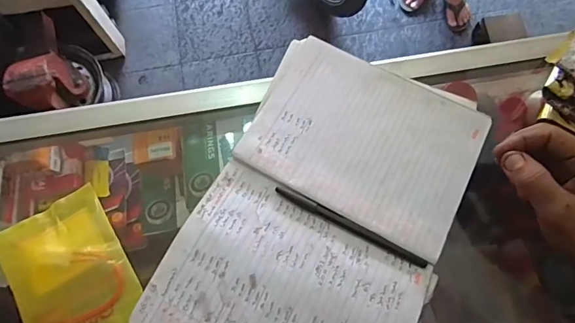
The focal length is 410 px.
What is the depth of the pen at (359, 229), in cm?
36.4
